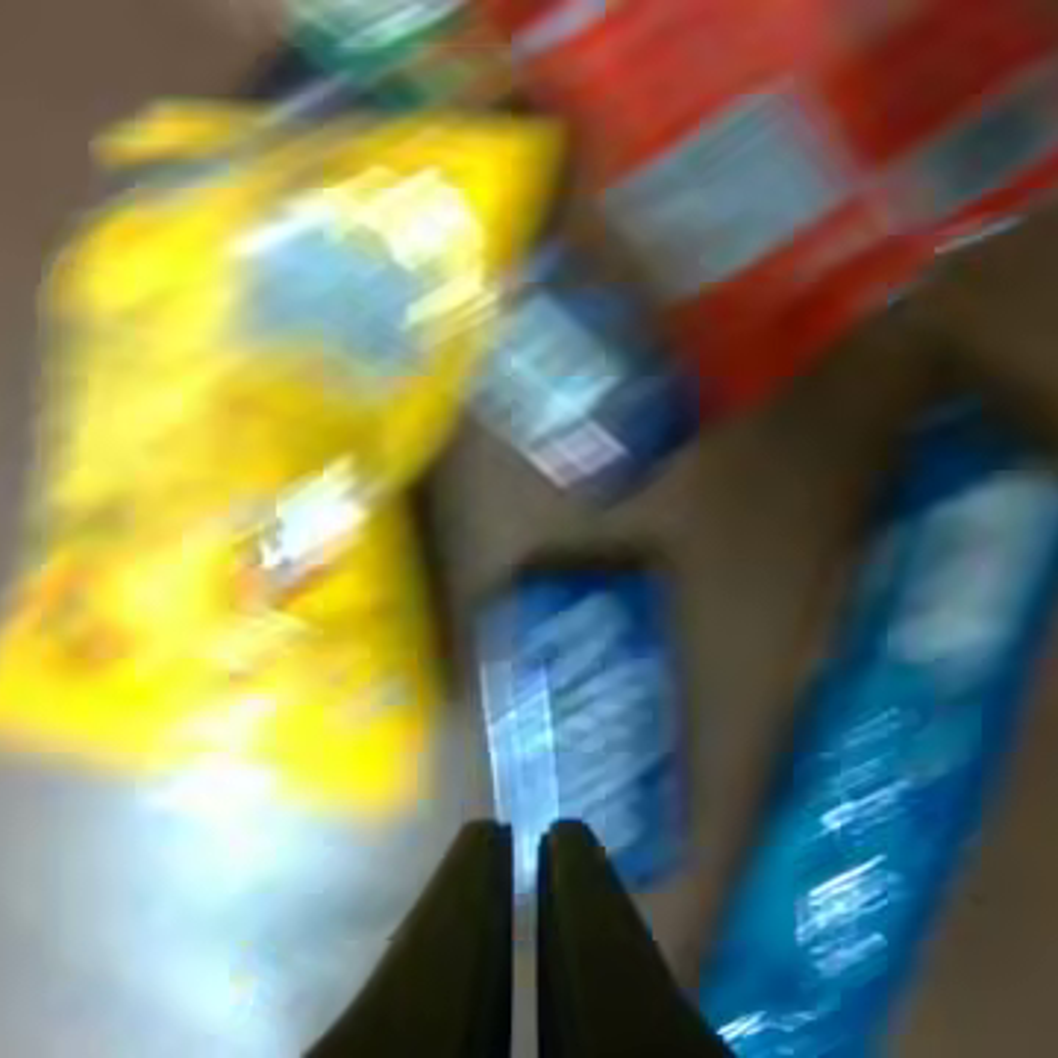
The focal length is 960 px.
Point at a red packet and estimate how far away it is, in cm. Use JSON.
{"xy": [821, 133], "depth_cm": 21.0}
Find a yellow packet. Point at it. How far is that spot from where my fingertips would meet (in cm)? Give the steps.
Where the fingertips would meet: pixel (509, 868), depth ≈ 9.5 cm
Yellow packet: pixel (265, 295), depth ≈ 20.0 cm
Forward = object depth - fingertip depth = 20.0 - 9.5 = 10.5 cm
Right of the fingertips ≈ -5.2 cm
Down from the fingertips ≈ -8.3 cm
Total distance = √(forward² + right² + down²) = √(10.5² + (-5.2)² + (-8.3)²) = 14.4 cm
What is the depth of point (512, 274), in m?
0.227
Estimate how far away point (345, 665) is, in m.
0.215
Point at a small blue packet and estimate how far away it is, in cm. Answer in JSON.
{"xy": [912, 700], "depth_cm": 21.3}
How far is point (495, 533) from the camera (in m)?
0.251
